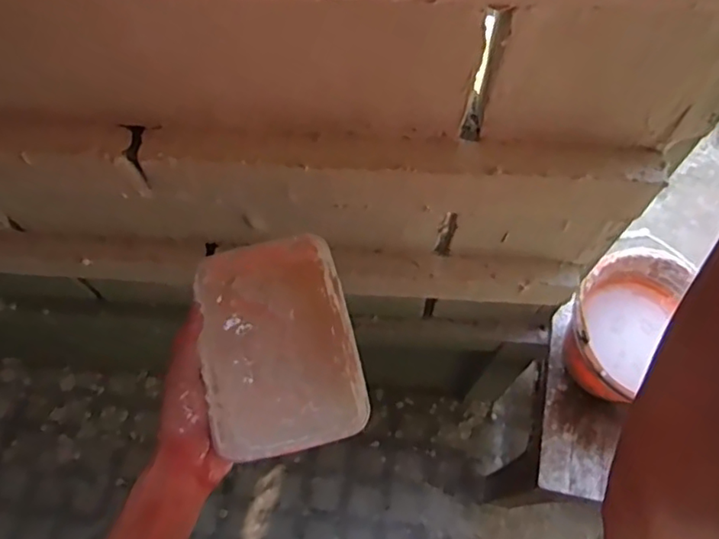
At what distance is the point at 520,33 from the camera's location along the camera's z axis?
45.7 centimetres

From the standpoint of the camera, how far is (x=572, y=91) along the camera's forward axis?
520 millimetres

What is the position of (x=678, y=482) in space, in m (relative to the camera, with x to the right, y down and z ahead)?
(0.169, 0.113, 0.314)

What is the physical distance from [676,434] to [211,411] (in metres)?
0.297

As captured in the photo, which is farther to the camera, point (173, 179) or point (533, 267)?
point (533, 267)

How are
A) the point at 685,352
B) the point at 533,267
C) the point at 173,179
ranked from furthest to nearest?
the point at 533,267, the point at 173,179, the point at 685,352

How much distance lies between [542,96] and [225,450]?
398 mm

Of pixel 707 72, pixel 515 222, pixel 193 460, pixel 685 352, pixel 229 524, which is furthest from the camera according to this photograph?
pixel 229 524

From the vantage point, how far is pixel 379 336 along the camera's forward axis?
1.111 metres

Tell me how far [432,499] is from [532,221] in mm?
986

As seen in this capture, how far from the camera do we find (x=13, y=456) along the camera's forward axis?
4.801 feet

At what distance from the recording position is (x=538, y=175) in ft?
1.885

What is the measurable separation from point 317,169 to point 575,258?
16.34 inches

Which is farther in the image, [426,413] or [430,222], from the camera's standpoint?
[426,413]

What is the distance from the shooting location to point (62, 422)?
151.9 cm

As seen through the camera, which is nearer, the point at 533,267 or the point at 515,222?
the point at 515,222

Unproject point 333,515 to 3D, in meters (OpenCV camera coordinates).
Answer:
(-0.065, 0.606, 1.459)

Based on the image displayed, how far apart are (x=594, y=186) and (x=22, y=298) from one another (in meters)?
0.999

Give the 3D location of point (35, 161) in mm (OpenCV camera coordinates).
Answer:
(-334, -111, 610)

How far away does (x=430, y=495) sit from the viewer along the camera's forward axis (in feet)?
4.876

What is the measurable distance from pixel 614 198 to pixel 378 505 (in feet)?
3.557

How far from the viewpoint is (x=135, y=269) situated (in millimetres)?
891

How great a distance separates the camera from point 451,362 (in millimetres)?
1531
